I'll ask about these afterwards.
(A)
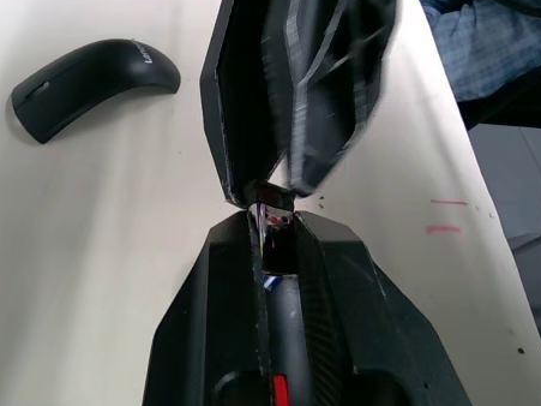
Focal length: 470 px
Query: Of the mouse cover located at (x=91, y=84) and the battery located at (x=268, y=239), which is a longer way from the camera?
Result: The mouse cover
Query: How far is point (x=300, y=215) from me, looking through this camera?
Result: 9.3 centimeters
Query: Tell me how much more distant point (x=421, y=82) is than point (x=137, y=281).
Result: 11.4 centimeters
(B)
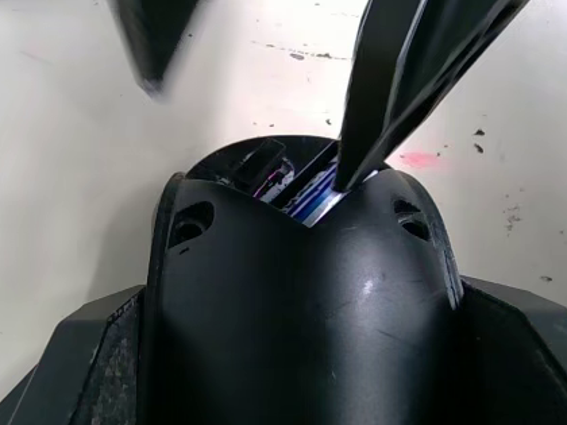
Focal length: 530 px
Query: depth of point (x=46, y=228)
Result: 12.3 centimeters
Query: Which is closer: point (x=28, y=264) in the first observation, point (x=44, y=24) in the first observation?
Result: Point (x=28, y=264) in the first observation
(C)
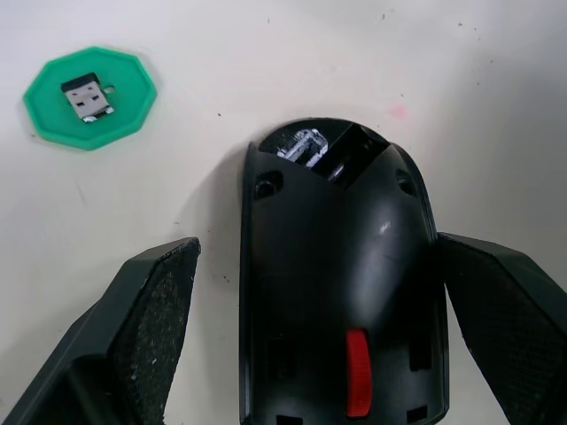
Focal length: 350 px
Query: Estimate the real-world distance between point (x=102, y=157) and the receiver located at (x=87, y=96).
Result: 2.5 centimeters
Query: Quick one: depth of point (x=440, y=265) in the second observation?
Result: 9.7 centimeters
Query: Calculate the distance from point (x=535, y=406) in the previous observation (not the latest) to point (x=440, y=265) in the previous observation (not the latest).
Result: 3.3 centimeters
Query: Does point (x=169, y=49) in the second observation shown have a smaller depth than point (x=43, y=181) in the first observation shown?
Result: Yes
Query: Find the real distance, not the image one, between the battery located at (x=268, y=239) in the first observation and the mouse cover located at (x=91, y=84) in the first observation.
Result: 23.9 centimeters
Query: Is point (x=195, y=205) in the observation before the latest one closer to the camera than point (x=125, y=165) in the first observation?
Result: Yes
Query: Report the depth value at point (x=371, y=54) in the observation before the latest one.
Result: 8.2 centimeters
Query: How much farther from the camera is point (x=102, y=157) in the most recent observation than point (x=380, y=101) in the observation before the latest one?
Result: 4.0 centimeters
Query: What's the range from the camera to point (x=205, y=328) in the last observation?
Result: 10.4 centimeters
